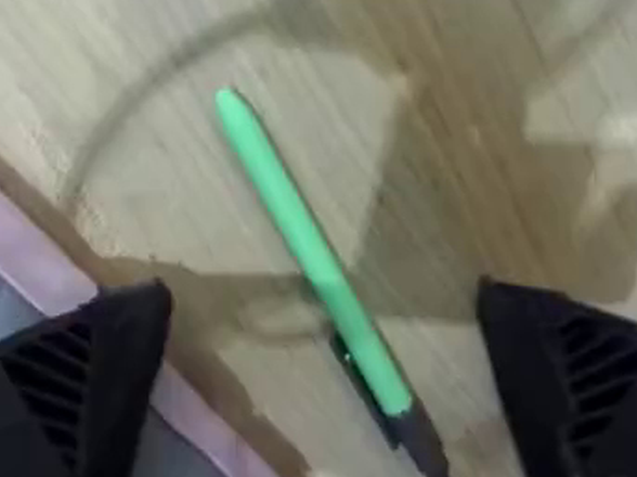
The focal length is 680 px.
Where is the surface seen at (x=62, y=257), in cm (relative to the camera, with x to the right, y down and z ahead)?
(-7.9, 0.6, 21.0)

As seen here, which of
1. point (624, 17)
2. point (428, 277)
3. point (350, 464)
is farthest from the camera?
point (350, 464)

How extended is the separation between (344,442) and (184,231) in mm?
89

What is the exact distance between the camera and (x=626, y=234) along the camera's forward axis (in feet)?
0.66

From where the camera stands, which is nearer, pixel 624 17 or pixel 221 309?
pixel 624 17

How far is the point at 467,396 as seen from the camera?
220mm

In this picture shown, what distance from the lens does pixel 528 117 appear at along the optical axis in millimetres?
194

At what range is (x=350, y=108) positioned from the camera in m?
0.20

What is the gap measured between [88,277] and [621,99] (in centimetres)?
17.0

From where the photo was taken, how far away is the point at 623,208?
19.8 cm

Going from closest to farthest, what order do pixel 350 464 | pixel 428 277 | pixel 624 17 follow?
1. pixel 624 17
2. pixel 428 277
3. pixel 350 464

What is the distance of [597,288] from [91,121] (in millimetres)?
161

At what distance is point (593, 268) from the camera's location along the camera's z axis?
20.4cm

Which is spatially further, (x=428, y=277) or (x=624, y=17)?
(x=428, y=277)

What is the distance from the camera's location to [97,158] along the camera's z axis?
0.692ft

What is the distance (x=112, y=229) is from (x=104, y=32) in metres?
0.06

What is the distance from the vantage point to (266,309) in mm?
219

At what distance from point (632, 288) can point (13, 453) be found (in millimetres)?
172

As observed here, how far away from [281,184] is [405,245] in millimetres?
42

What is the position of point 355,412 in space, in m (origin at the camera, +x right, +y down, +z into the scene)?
(0.012, 0.058, 0.226)

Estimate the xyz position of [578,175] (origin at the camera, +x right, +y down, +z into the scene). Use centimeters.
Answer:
(7.5, -1.8, 19.7)

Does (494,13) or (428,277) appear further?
(428,277)

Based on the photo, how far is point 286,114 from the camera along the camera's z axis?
0.20m
